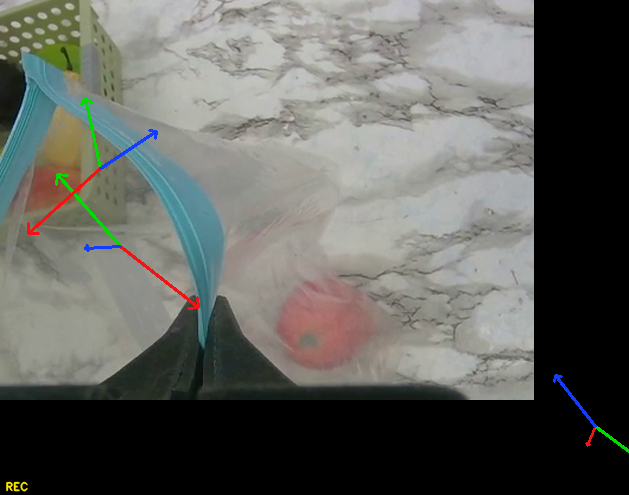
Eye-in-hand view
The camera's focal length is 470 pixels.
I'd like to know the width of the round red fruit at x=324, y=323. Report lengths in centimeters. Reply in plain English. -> Close to 7.3 cm.
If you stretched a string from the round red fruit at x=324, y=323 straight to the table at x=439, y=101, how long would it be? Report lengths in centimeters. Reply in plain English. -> About 20.7 cm, straight-line.
